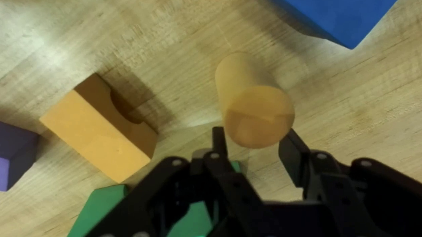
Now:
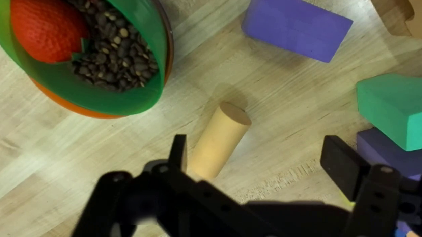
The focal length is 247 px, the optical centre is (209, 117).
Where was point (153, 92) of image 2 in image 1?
out of view
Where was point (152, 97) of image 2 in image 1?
out of view
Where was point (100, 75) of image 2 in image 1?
out of view
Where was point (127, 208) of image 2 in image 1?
on the gripper
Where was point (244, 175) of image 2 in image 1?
out of view
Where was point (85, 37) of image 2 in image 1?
out of view
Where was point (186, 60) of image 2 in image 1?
out of view
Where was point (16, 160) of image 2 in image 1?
out of view
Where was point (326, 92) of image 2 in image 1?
[67, 196]
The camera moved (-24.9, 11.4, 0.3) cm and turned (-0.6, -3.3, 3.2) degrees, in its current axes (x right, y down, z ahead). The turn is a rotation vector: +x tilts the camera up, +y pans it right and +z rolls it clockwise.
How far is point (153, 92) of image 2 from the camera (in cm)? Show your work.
Match in image 1: out of view, so can't triangulate
Estimated depth ≈ 19.7 cm
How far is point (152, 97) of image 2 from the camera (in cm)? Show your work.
Match in image 1: out of view, so can't triangulate
Estimated depth ≈ 19.3 cm
